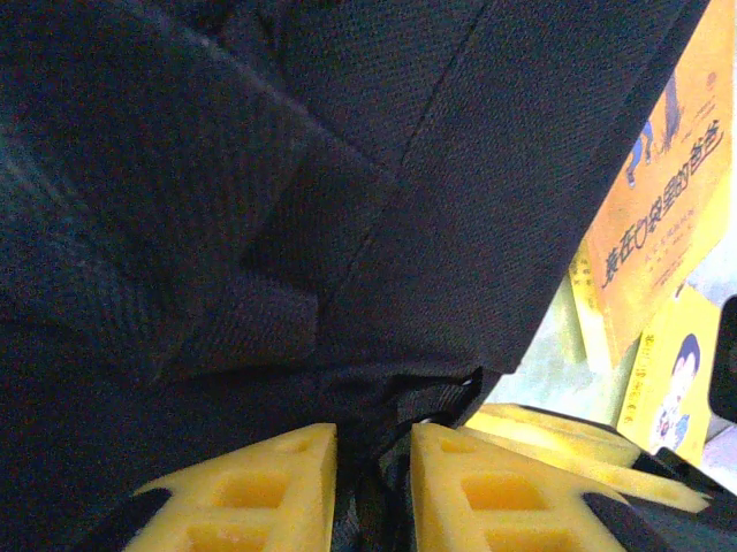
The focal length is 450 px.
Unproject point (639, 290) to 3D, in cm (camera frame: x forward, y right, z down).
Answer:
(24.1, 14.6, 0.8)

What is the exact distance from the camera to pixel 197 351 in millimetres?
68

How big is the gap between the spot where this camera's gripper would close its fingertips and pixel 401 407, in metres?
0.013

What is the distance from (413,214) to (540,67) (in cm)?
4.0

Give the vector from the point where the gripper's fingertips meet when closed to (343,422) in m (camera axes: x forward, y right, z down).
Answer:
(0.011, -0.007, 0.005)

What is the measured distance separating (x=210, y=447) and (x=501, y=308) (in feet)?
0.235

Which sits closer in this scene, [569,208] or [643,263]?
[569,208]

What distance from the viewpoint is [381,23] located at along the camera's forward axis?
2.86 inches

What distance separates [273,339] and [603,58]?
3.57 inches

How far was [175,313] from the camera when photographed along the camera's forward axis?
61mm

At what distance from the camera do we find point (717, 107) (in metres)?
0.246

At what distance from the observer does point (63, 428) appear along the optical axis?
0.078 meters

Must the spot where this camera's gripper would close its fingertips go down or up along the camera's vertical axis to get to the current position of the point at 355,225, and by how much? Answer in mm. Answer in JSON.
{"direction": "up", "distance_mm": 39}

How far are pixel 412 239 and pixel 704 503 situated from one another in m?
0.096

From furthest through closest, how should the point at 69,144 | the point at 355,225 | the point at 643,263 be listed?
the point at 643,263 > the point at 355,225 > the point at 69,144

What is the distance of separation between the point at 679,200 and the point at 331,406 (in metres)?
0.241

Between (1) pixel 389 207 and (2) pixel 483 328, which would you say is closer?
(1) pixel 389 207

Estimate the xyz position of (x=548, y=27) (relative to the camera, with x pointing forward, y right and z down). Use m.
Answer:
(0.090, 0.036, -0.050)

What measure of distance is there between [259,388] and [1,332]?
0.044 metres

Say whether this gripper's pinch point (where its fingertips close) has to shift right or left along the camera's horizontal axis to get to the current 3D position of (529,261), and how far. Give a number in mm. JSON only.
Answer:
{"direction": "right", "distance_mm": 37}

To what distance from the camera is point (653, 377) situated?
11.17 inches

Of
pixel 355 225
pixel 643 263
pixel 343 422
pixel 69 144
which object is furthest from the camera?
pixel 643 263

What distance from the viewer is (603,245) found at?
0.212 meters

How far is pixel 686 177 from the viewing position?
0.246m

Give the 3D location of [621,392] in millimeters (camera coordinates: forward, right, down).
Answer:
(285, 161, 75)

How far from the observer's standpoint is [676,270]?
26.3cm

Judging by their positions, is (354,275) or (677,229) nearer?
(354,275)
